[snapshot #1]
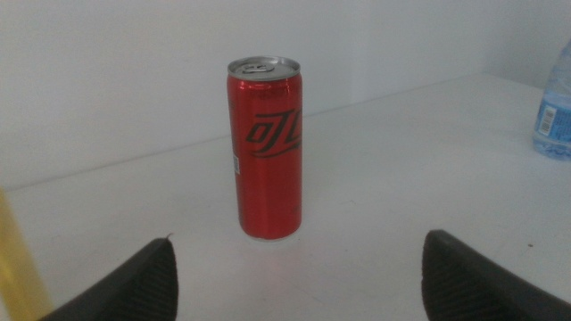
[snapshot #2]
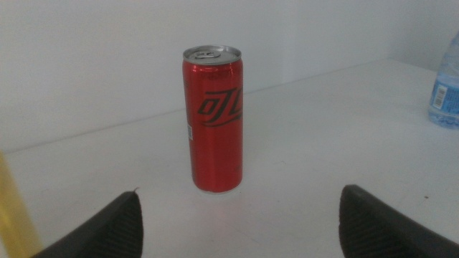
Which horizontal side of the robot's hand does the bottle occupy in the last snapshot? right
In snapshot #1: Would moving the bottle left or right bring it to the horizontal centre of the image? left
